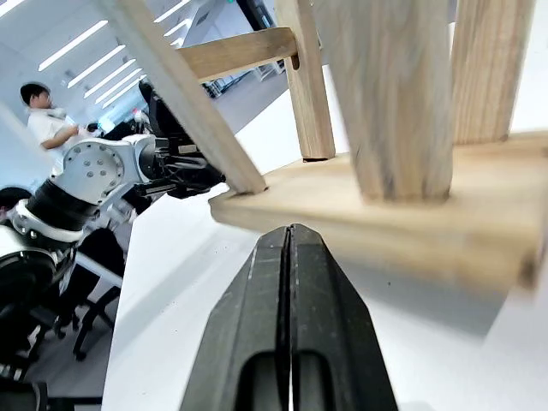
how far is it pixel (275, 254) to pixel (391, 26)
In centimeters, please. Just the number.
8.0
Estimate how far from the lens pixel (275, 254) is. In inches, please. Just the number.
3.1
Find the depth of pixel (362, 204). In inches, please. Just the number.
5.2
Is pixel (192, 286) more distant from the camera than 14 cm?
Yep
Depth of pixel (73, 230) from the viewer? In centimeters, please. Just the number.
33.0
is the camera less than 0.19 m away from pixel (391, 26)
Yep
